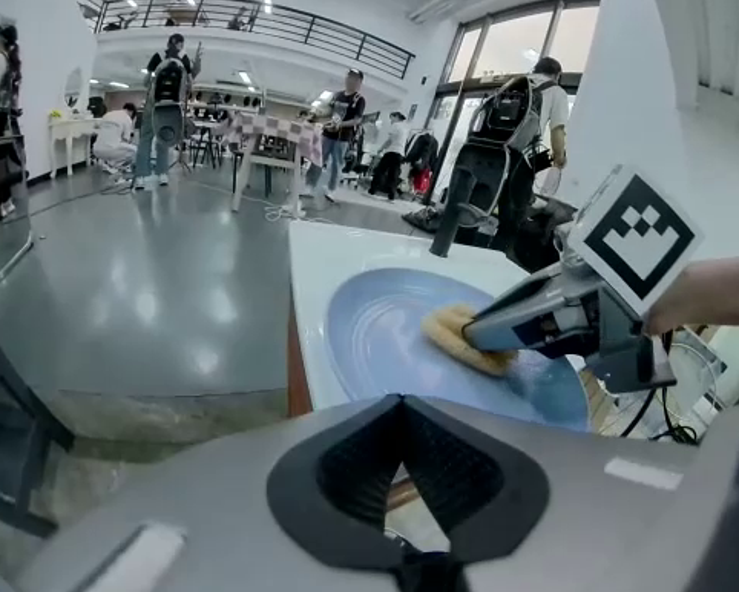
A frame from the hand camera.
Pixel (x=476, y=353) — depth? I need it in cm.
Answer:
I'd estimate 19.1 centimetres.
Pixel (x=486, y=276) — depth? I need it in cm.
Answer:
I'd estimate 45.5 centimetres.
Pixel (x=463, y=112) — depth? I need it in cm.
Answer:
I'd estimate 332.4 centimetres.
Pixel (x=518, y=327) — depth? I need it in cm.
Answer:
I'd estimate 15.0 centimetres.
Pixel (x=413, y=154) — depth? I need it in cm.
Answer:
I'd estimate 384.6 centimetres.
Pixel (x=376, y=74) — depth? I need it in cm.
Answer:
I'd estimate 396.9 centimetres.
